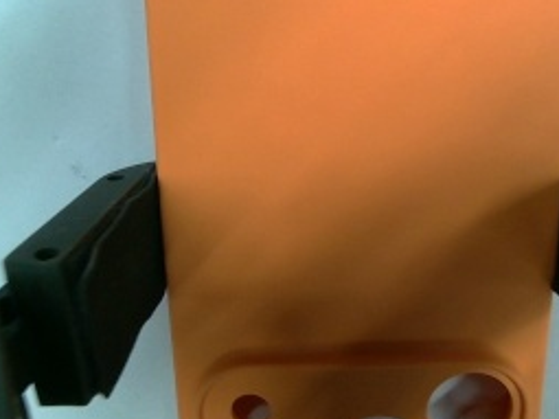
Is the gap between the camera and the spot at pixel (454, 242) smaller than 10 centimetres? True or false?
true
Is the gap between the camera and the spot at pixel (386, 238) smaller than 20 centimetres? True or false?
true
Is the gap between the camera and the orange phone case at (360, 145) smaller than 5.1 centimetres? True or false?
false
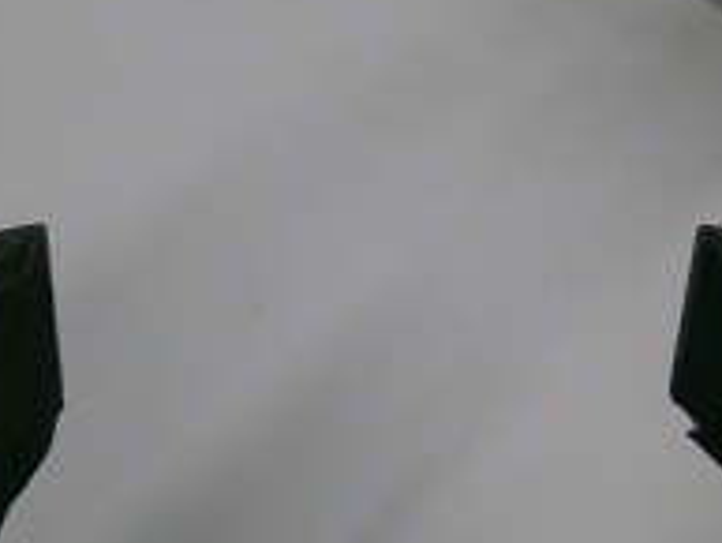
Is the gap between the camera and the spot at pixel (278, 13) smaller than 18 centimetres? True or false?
false
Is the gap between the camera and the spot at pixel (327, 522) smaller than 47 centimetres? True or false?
true
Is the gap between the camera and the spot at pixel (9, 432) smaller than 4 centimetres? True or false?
false
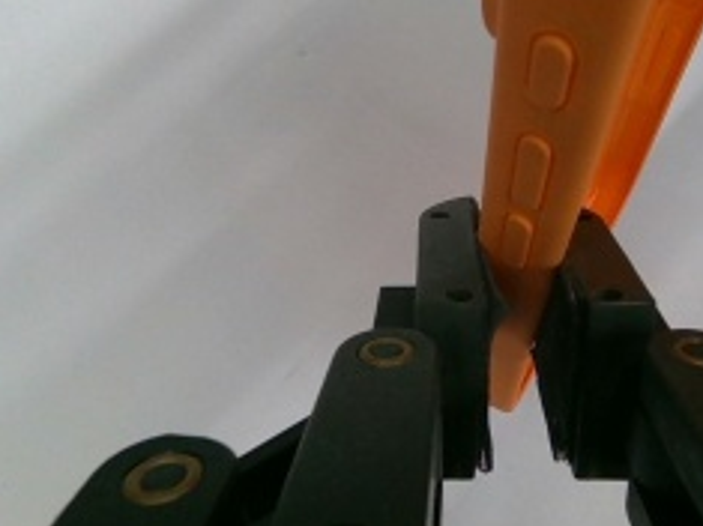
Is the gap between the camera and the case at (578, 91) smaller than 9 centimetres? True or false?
true
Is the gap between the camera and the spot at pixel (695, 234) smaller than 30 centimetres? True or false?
true
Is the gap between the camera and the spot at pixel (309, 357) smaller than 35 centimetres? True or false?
true
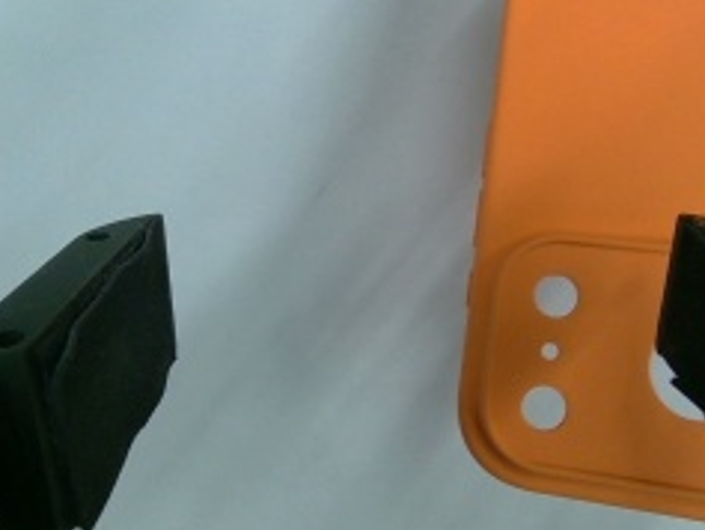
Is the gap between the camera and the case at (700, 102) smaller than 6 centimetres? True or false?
false
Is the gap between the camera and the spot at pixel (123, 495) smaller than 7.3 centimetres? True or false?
false
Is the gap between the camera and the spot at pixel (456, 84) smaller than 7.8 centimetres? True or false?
false
